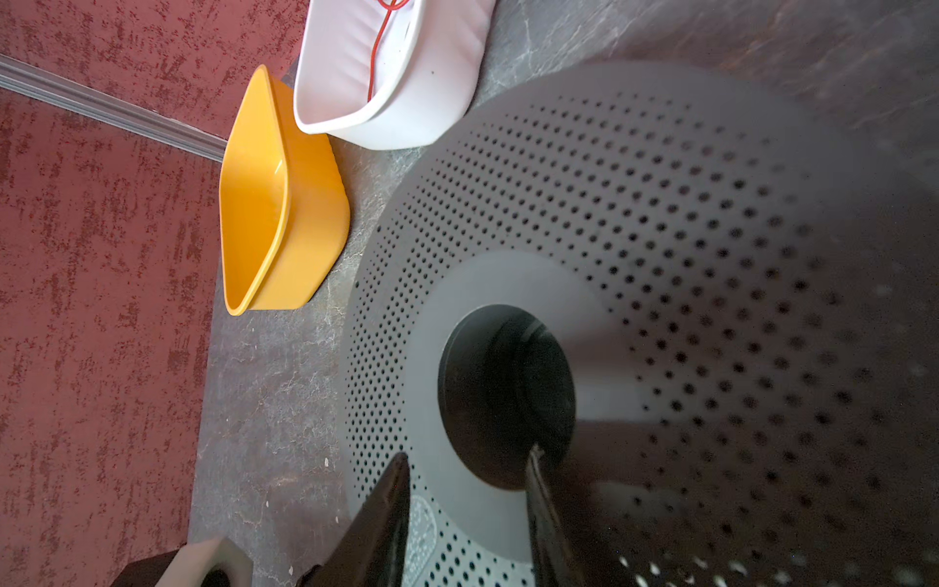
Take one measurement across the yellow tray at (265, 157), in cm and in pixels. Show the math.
True size ≈ 21.6 cm
Edge pixels: (279, 81), (288, 308)
Apparent size = sqrt((288 - 279)^2 + (308 - 81)^2) = 227 px
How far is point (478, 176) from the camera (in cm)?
12.6
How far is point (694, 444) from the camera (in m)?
0.070
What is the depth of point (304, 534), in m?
0.307
